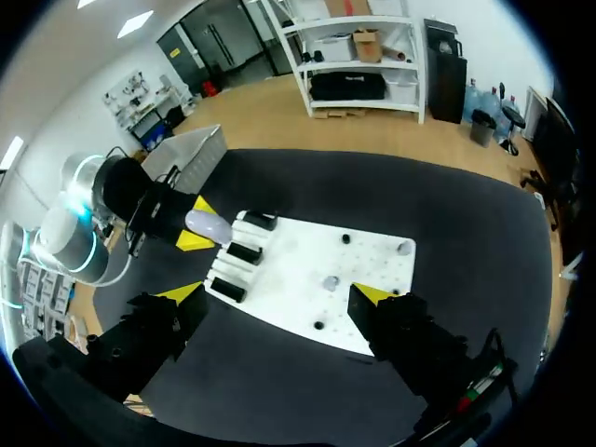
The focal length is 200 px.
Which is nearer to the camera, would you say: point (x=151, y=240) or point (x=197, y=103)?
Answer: Point (x=151, y=240)
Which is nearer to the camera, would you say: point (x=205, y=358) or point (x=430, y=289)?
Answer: Point (x=430, y=289)
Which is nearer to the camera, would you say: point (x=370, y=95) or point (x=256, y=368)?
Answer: Point (x=256, y=368)
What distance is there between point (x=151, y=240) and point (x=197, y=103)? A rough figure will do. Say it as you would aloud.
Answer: Four hundred ninety-one centimetres
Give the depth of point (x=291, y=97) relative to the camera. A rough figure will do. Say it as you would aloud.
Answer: Two hundred twenty-nine centimetres
